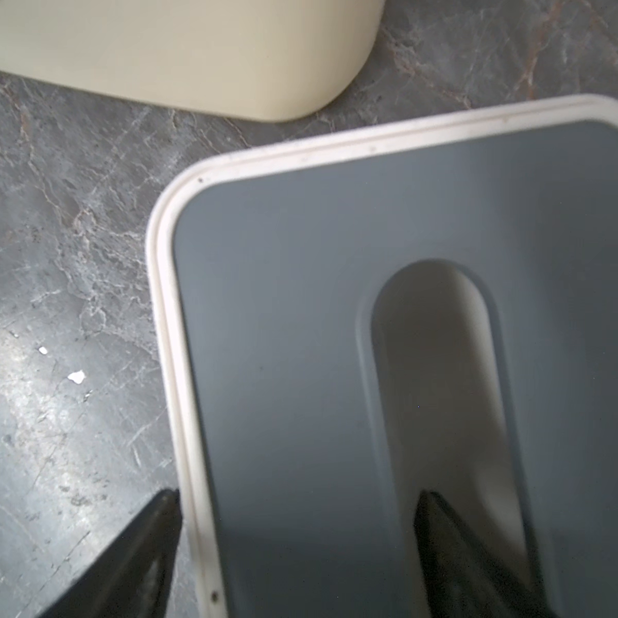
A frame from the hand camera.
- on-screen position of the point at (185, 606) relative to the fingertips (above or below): Below
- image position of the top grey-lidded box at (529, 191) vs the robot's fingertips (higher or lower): Higher
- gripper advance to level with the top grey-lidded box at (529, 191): 2 centimetres
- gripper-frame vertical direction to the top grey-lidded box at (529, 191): Up
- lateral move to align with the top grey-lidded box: Right: 5 centimetres
